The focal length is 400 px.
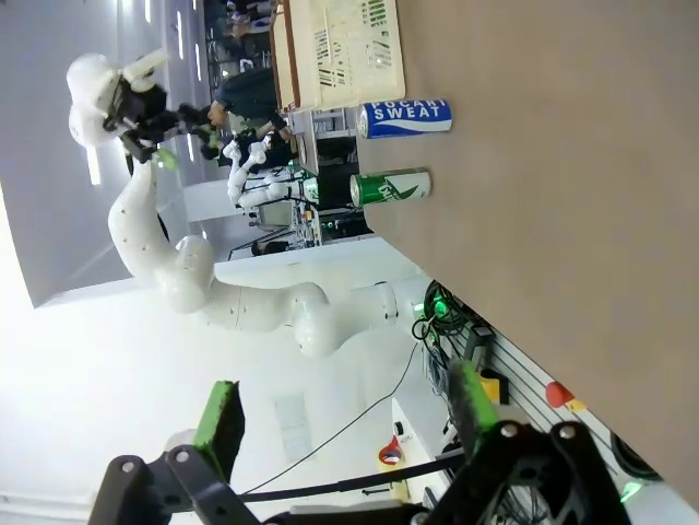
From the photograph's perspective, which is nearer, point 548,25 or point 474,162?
point 548,25

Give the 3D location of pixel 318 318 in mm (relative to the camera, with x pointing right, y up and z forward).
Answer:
(-72, -113, 917)

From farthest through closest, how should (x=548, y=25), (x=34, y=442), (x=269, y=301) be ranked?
(x=34, y=442)
(x=269, y=301)
(x=548, y=25)

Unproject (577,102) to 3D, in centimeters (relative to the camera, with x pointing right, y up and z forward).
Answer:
(21.3, 15.6, 30.1)

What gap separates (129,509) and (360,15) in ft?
2.424

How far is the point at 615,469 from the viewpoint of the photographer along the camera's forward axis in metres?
0.435

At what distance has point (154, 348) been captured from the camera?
1896mm

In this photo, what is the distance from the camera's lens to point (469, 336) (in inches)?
33.03

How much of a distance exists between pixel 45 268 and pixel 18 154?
70.5cm

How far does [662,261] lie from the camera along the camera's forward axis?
245 millimetres

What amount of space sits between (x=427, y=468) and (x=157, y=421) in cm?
190.8

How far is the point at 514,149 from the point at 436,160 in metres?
0.214

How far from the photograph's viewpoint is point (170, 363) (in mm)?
1939

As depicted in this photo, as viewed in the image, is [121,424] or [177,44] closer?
[121,424]

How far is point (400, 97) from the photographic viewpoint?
0.677 meters

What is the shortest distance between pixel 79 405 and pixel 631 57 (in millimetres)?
2670

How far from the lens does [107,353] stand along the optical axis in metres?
1.843

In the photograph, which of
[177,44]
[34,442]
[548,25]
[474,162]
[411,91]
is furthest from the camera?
[177,44]

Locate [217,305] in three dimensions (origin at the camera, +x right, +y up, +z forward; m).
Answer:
(-0.319, -0.086, 0.921)

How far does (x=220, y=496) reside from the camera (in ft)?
0.255

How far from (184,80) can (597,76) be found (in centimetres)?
609.6

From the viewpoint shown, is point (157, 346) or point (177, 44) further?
point (177, 44)

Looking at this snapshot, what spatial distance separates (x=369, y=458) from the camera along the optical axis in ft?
7.837
